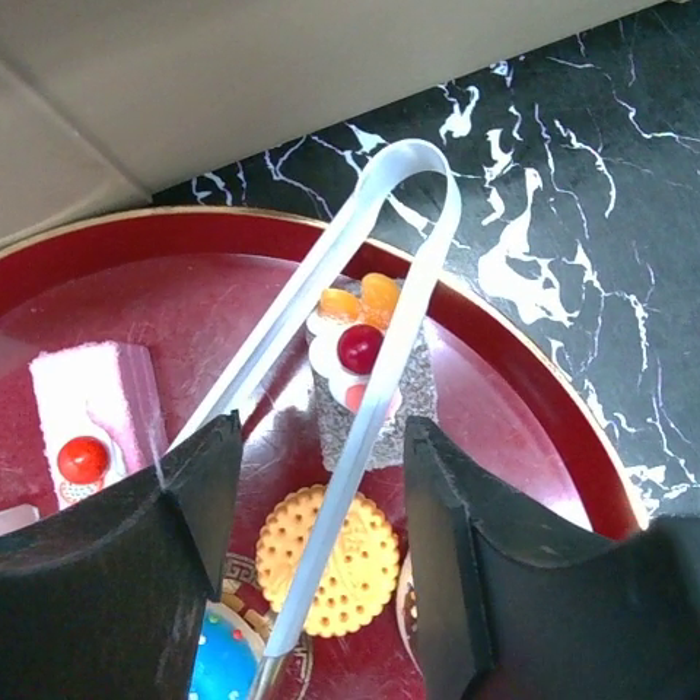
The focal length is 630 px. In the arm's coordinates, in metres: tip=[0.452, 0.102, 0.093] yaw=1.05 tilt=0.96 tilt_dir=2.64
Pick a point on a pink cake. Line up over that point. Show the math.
Pink cake: at (94, 382)
Where the gripper would land: (325, 427)
Gap right in the image ≈ -0.070 m
Gap up in the image ≈ 0.014 m
Image right, in the arm's axes = (cos(yaw), sin(yaw)) = (cos(1.05), sin(1.05)) = (0.498, 0.867)
Image up, in the arm's axes = (-sin(yaw), cos(yaw)) = (-0.867, 0.498)
Move = gap right × image right + gap up × image up = -0.070 × (0.498, 0.867) + 0.014 × (-0.867, 0.498) = (-0.047, -0.054) m
New position = tip + move = (0.452, 0.102) + (-0.047, -0.054) = (0.405, 0.048) m
Length of the move = √((-0.047)² + (-0.054)²) = 0.072 m
Lined up before the move (within 0.02 m)? 0.072 ≥ 0.02, so no
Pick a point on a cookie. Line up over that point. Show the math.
Cookie: at (365, 562)
Where the gripper would land: (325, 427)
Gap right in the image ≈ 0.011 m
Gap up in the image ≈ -0.045 m
Image right, in the arm's axes = (cos(yaw), sin(yaw)) = (cos(1.05), sin(1.05)) = (0.498, 0.867)
Image up, in the arm's axes = (-sin(yaw), cos(yaw)) = (-0.867, 0.498)
Move = gap right × image right + gap up × image up = 0.011 × (0.498, 0.867) + (-0.045) × (-0.867, 0.498) = (0.044, -0.013) m
New position = tip + move = (0.452, 0.102) + (0.044, -0.013) = (0.496, 0.089) m
Length of the move = √(0.044² + (-0.013)²) = 0.046 m
Lined up before the move (within 0.02 m)? 0.046 ≥ 0.02, so no
